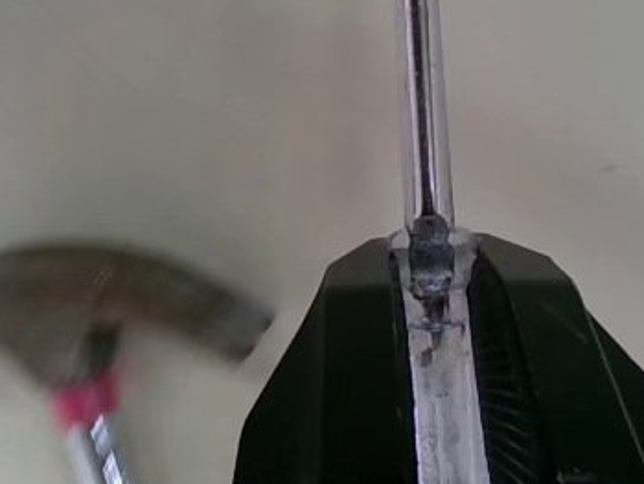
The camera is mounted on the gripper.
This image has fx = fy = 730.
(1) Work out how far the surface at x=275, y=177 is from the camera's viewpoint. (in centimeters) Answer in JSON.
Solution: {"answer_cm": 12.8}
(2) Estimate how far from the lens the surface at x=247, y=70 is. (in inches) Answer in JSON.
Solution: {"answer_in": 4.9}
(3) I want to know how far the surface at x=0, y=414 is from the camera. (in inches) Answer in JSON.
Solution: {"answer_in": 6.2}
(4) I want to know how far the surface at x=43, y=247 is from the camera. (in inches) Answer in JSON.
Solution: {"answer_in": 5.4}
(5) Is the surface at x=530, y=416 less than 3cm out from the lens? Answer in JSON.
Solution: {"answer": false}
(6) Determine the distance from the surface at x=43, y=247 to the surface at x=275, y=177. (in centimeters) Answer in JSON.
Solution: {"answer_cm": 4.6}
